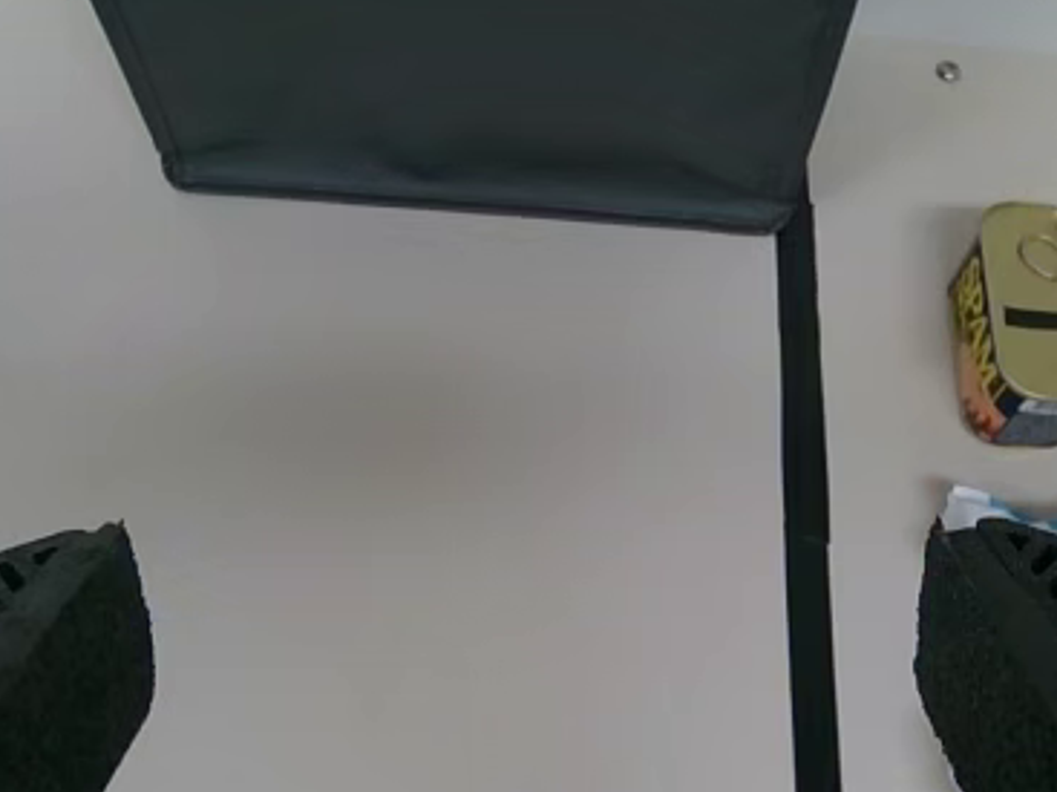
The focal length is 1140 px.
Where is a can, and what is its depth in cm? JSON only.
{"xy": [1032, 295], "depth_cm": 47.7}
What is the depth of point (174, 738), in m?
0.420
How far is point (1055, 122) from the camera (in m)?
0.578
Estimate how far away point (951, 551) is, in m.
0.107
